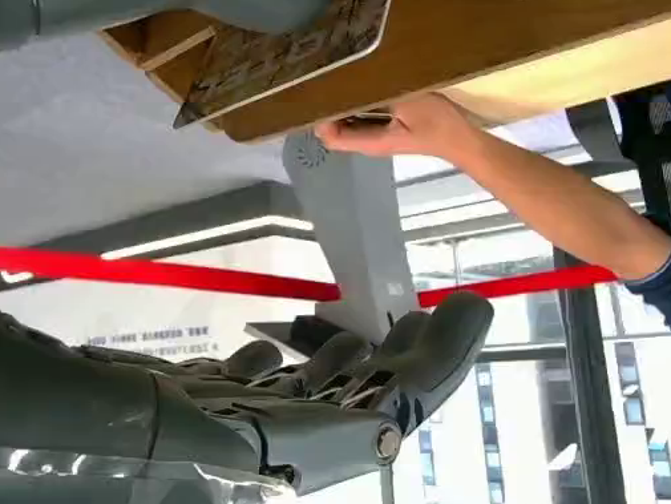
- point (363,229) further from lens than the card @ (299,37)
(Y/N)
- Y
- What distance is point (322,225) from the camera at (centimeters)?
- Approx. 129.4 centimeters
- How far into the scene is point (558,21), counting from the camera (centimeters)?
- Approx. 12.8 centimeters
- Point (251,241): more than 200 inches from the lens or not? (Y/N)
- N
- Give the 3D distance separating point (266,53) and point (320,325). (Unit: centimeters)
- Approx. 115.3 centimeters
